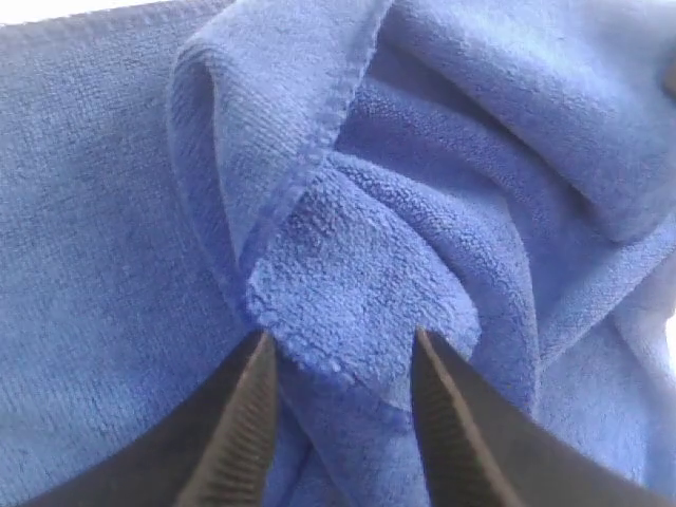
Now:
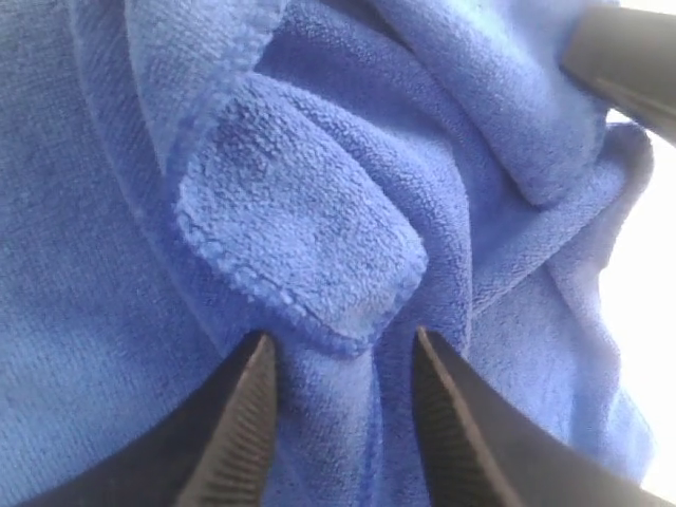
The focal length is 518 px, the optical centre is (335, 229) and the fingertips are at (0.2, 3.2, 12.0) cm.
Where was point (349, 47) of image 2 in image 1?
[406, 119]
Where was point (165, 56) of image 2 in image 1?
[250, 154]
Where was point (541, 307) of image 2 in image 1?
[607, 359]
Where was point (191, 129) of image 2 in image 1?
[271, 217]
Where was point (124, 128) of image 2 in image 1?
[211, 207]
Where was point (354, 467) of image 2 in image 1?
out of view
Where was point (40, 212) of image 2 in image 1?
[138, 283]
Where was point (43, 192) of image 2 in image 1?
[141, 265]
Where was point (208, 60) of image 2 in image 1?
[286, 157]
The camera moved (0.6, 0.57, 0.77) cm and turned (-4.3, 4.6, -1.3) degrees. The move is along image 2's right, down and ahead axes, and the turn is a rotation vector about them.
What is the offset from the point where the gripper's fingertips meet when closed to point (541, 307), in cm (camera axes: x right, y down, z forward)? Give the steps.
Match in image 1: (607, 359)
Lens distortion: small, but the point shifts too little to triangulate reliably
Estimated depth ≈ 20.2 cm
Right of the camera = (x - centre x) · depth / focal length = (541 - 335) · 20.2 / 518 = 8.0 cm
Down from the camera = (y - centre y) · depth / focal length = (307 - 229) · 20.2 / 518 = 3.0 cm
From the fingertips = (right, down, depth) - fingertips = (8.0, 3.0, 20.2) - (0.2, 3.2, 12.0) = (7.8, -0.2, 8.2) cm
Between the fingers? no
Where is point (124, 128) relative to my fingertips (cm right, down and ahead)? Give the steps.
Match in image 1: (211, 207)
Lens distortion: small
Without the rotation = (211, 207) rotated by (4.3, -4.6, 1.3) degrees = (166, 163)
Disparity in x = 166 - 124 = 42 px
Pixels from centre = 166 - 335 = -169 px
Depth = (focal length · move right - pixels from centre · move ahead) / disparity = (518 · 0.6 - (-169) · 0.77) / 42 = (310.8 - (-130.13)) / 42 = 440.93 / 42 = 10.5 cm
Right of the camera = (x - centre x) · depth / focal length = (124 - 335) · 10.5 / 518 = -4.3 cm
Down from the camera = (y - centre y) · depth / focal length = (128 - 229) · 10.5 / 518 = -2.0 cm
From the fingertips = (right, down, depth) - fingertips = (-4.3, -2.0, 10.5) - (0.2, 3.2, 12.0) = (-4.5, -5.2, -1.5) cm
Between the fingers? no
